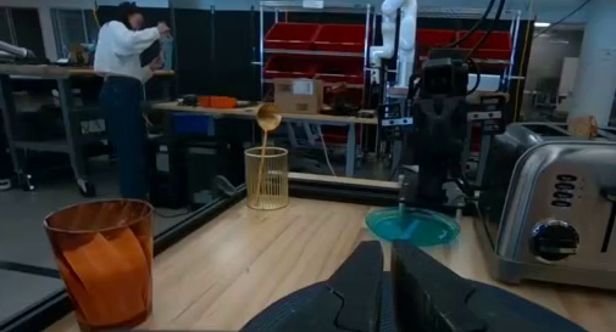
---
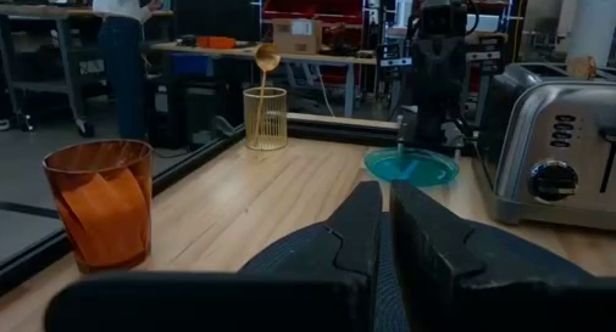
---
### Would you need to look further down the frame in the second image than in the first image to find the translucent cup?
No

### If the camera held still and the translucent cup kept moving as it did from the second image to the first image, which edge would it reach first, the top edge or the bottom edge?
The bottom edge

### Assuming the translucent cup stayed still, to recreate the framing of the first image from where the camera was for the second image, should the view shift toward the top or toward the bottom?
Toward the top

